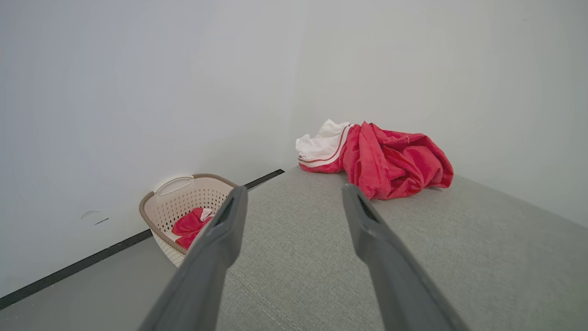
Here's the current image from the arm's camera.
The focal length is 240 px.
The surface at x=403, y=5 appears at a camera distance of 58 centimeters.
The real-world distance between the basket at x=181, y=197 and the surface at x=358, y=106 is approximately 60 centimeters.
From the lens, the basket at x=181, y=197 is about 69 centimeters away.
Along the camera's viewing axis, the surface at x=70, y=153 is 45 centimeters out.
